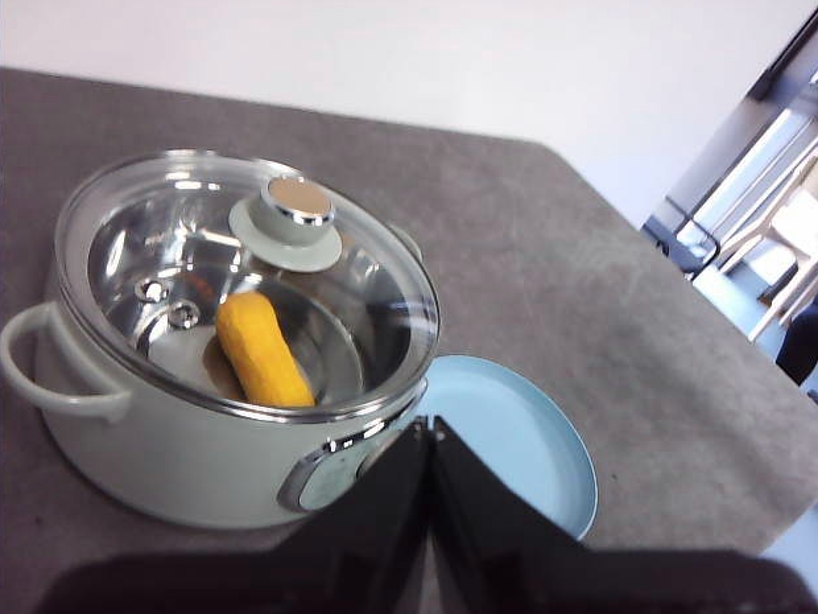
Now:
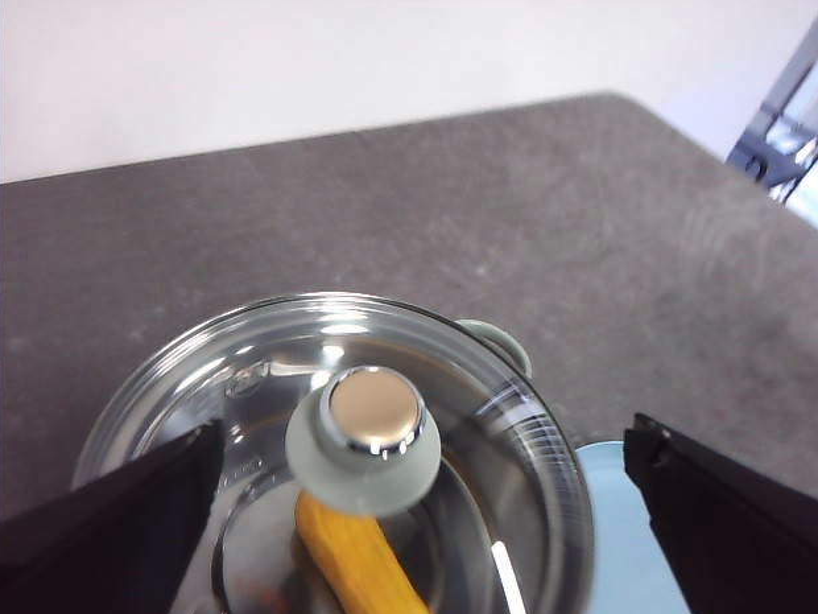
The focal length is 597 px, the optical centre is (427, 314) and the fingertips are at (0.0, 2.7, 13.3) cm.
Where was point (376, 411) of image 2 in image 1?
[301, 201]
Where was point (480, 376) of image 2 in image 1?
[379, 251]
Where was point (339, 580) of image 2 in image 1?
[243, 352]
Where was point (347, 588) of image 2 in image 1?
[249, 357]
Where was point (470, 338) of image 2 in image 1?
[379, 224]
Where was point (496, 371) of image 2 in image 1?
[393, 249]
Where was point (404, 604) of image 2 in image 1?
[290, 377]
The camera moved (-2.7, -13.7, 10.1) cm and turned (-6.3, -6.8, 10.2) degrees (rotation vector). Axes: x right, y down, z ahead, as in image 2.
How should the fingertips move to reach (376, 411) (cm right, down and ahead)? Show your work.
In image 1: (301, 201)
Lens distortion: small
Corrected for the turn = (301, 201) rotated by (6.3, 6.8, -10.2) degrees = (347, 153)
Shift in y = 153 - 411 = -258 px
Pixels from centre = 153 - 314 = -161 px
Depth = (focal length * move down - pixels from centre * move ahead) / shift = (597 * (-13.7) - (-161) * 10.1) / (-258) = (-8178.9 - (-1626.1)) / (-258) = -6552.8 / (-258) = 25.4 cm
Right of the camera = (x - centre x) * depth / focal length = (376 - 427) * 25.4 / 597 = -2.2 cm
Down from the camera = (y - centre y) * depth / focal length = (411 - 314) * 25.4 / 597 = 4.1 cm
From the fingertips = (right, down, depth) - fingertips = (-2.2, 4.1, 25.4) - (0.0, 2.7, 13.3) = (-2.2, 1.4, 12.1) cm
Between the fingers? no
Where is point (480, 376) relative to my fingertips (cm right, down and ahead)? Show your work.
In image 1: (379, 251)
Lens distortion: small
Corrected for the turn = (379, 251) rotated by (6.3, 6.8, -10.2) degrees = (433, 188)
Shift in y = 188 - 376 = -188 px
Pixels from centre = 188 - 314 = -126 px
Depth = (focal length * move down - pixels from centre * move ahead) / shift = (597 * (-13.7) - (-126) * 10.1) / (-188) = (-8178.9 - (-1272.6)) / (-188) = -6906.3 / (-188) = 36.7 cm
Right of the camera = (x - centre x) * depth / focal length = (480 - 427) * 36.7 / 597 = 3.3 cm
Down from the camera = (y - centre y) * depth / focal length = (376 - 314) * 36.7 / 597 = 3.8 cm
From the fingertips = (right, down, depth) - fingertips = (3.3, 3.8, 36.7) - (0.0, 2.7, 13.3) = (3.3, 1.1, 23.4) cm
Between the fingers? no
